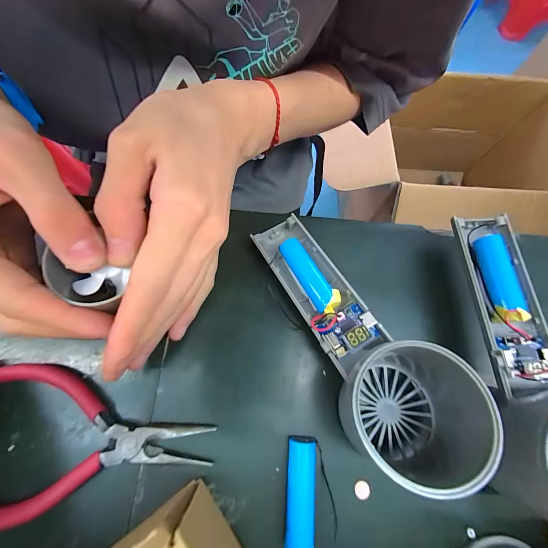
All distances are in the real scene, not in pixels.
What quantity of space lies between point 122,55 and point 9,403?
0.806 feet

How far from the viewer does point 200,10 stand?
0.17m

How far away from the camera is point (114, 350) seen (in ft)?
0.40

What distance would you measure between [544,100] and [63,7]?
103.6 cm

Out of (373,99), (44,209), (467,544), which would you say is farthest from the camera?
(373,99)

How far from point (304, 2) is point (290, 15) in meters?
0.01

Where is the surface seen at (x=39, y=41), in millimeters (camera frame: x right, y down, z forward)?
(-151, -149, 176)

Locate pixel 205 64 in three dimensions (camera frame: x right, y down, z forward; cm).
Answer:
(-5.3, -16.2, 21.3)

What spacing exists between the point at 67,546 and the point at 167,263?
0.16m

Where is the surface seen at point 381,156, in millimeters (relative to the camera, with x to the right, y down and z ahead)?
(240, -262, 612)

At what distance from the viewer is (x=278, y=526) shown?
0.15m

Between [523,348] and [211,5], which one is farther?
[211,5]

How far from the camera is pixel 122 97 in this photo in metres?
0.22

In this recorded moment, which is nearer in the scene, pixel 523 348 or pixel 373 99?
pixel 523 348

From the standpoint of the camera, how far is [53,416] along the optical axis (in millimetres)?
159

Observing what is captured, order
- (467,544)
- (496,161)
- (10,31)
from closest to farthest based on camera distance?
(467,544), (10,31), (496,161)

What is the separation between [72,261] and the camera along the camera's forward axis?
0.13 meters

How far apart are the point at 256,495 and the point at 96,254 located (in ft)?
0.50

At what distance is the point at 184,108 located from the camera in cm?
14.1

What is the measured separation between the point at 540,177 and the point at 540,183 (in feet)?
0.06

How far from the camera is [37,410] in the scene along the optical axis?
0.524ft

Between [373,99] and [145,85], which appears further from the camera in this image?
[373,99]

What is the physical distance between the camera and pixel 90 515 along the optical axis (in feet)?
0.48
